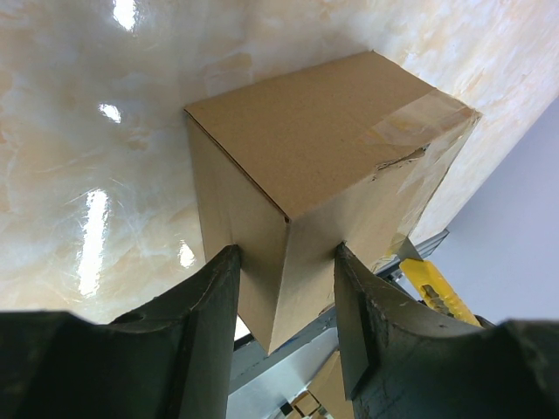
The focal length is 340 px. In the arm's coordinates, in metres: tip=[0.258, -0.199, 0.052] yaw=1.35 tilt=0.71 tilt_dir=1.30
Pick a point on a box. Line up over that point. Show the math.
Box: pixel (315, 157)
Going straight down, the gripper lands at: (286, 253)
Error right in the picture ~ 0.009 m
Error up in the picture ~ 0.054 m
Picture right, in the arm's axes = (cos(yaw), sin(yaw)) = (cos(1.35), sin(1.35)) = (0.219, 0.976)
Picture up, in the arm's axes = (-sin(yaw), cos(yaw)) = (-0.976, 0.219)
Move = error right * picture right + error up * picture up = 0.009 * (0.219, 0.976) + 0.054 * (-0.976, 0.219) = (-0.051, 0.021) m
New position = tip + move = (0.258, -0.199) + (-0.051, 0.021) = (0.207, -0.178) m
Distance to move = sqrt((-0.051)**2 + 0.021**2) = 0.055 m
Lined up before moving (within 0.02 m)? 0.055 >= 0.02, so no
